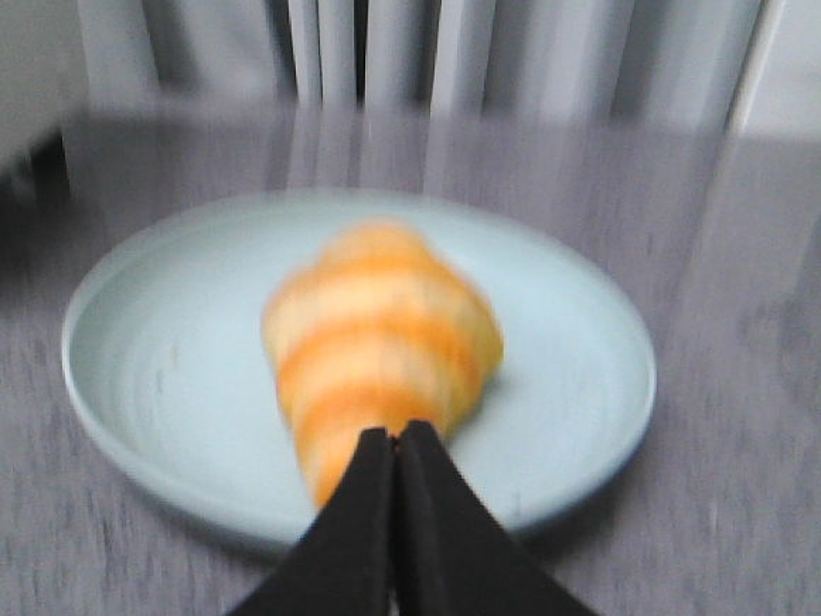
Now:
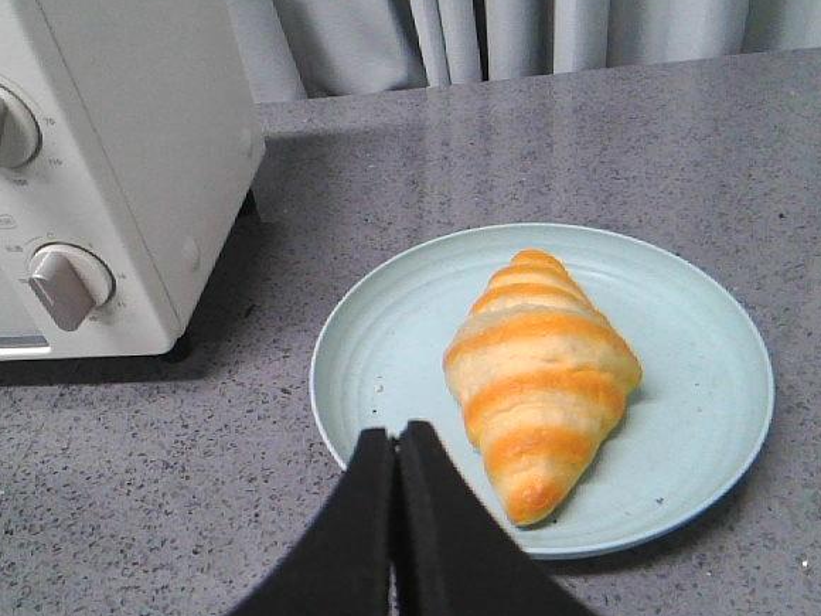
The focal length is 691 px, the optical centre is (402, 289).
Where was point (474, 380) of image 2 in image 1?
[297, 325]
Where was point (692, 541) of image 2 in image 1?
[555, 550]
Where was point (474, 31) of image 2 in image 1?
[353, 49]
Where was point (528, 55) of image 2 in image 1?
[407, 82]
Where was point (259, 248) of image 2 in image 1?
[56, 204]
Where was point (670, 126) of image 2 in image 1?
[542, 160]
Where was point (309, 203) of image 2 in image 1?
[134, 172]
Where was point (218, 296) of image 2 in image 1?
out of view
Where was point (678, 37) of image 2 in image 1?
[553, 94]
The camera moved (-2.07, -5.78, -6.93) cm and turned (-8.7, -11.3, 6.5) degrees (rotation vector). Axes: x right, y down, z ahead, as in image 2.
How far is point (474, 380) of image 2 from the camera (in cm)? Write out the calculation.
Same point in image 1: (297, 325)
Lens distortion: small
Without the rotation = (297, 325) rotated by (8.7, 11.3, -6.5) degrees = (433, 224)
Disparity in y = 224 - 380 = -156 px
Pixels from centre = 224 - 289 = -65 px
Depth = (focal length · move down - pixels from centre · move ahead) / disparity = (691 · (-5.78) - (-65) · (-6.93)) / (-156) = (-3993.98 - 450.45) / (-156) = -4444.43 / (-156) = 28.5 cm
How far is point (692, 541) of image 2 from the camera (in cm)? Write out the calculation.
Same point in image 1: (555, 550)
Lens distortion: small
Without the rotation = (555, 550) rotated by (8.7, 11.3, -6.5) degrees = (720, 422)
Disparity in y = 422 - 541 = -119 px
Pixels from centre = 422 - 289 = 133 px
Depth = (focal length · move down - pixels from centre · move ahead) / disparity = (691 · (-5.78) - 133 · (-6.93)) / (-119) = (-3993.98 - (-921.69)) / (-119) = -3072.29 / (-119) = 25.8 cm
